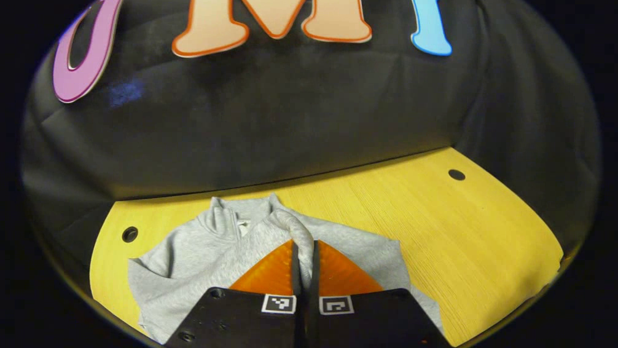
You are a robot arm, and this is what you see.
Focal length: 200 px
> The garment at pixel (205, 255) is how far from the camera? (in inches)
10.5 in
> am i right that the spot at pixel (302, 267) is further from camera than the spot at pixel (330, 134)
nope
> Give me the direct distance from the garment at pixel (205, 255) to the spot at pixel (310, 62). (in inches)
15.8 in
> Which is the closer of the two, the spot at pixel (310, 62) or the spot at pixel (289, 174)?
the spot at pixel (310, 62)
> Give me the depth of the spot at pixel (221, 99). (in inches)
11.0 in
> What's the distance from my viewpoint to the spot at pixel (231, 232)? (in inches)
12.3 in
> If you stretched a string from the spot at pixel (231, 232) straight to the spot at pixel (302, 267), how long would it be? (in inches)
9.8 in
